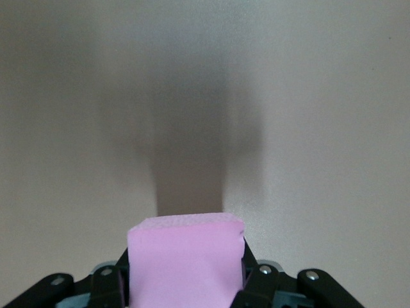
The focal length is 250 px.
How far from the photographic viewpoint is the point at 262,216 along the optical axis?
22.7 centimetres

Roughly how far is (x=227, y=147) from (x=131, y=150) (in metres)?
0.09

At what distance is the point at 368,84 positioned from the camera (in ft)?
0.71

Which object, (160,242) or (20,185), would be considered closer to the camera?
(160,242)

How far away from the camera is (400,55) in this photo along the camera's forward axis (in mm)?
216

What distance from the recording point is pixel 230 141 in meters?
0.23

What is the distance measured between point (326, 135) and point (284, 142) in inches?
1.48

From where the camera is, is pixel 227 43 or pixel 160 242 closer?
pixel 160 242

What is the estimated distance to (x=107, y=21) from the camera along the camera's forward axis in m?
0.22

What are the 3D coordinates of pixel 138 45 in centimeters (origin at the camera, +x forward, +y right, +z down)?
(22.4, -6.2, -9.9)

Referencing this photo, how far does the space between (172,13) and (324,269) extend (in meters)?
0.27

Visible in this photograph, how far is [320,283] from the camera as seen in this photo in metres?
0.10

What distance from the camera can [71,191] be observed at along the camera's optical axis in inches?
9.17

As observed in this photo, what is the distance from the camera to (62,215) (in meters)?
0.23

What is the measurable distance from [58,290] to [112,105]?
165mm

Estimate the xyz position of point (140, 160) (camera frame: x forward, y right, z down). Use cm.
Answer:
(22.9, -6.1, 0.5)
